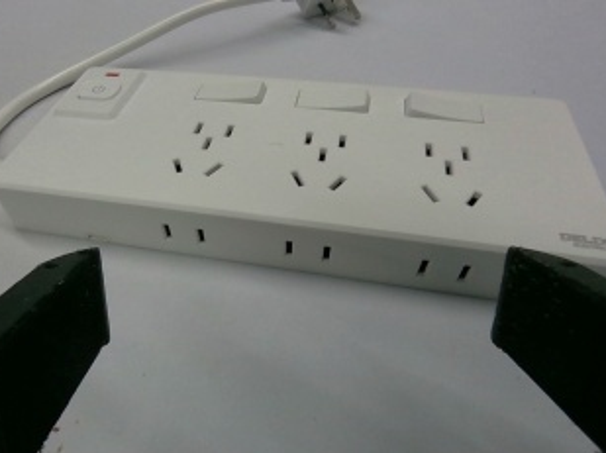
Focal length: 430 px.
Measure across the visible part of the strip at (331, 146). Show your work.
Real size ≈ 26.4 cm
Opposite edges: (14, 100), (600, 186)
Apparent size = √((600 − 14)² + (186 − 100)²) = 592 px
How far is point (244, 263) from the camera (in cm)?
15.6
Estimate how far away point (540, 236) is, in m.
0.13
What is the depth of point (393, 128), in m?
0.16
